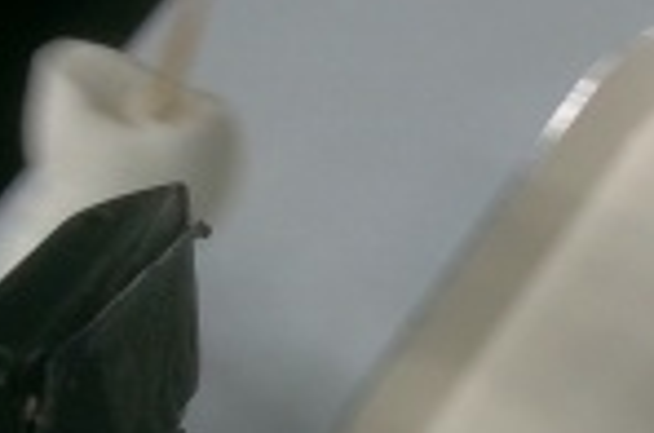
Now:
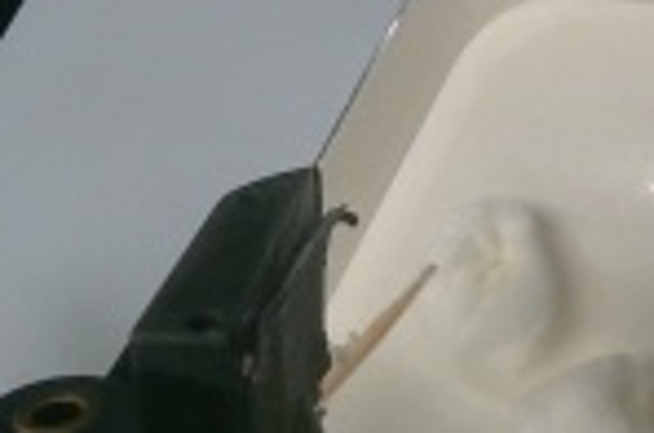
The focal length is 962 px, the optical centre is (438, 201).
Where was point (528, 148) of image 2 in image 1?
out of view
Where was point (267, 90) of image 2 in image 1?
[426, 128]
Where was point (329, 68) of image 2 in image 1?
[496, 116]
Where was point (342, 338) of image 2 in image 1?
[499, 388]
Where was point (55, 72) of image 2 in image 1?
[194, 76]
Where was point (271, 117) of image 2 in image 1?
[430, 155]
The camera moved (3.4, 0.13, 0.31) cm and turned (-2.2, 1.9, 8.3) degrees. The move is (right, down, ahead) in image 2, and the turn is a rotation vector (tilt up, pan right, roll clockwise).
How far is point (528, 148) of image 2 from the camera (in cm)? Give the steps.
In image 1: out of view, so can't triangulate
Depth ≈ 20.9 cm
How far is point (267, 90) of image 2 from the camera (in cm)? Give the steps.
In image 1: (426, 128)
Lens distortion: small
Without the rotation = (426, 128) rotated by (2.2, -1.9, -8.3) degrees = (381, 96)
Disparity in x = 381 - 267 = 114 px
Pixels from centre = 381 - 438 = -57 px
Depth = (focal length × move right - pixels from centre × move ahead) / disparity = (962 × 3.4 - (-57) × 0.31) / 114 = (3270.8 - (-17.67)) / 114 = 3288.47 / 114 = 28.8 cm
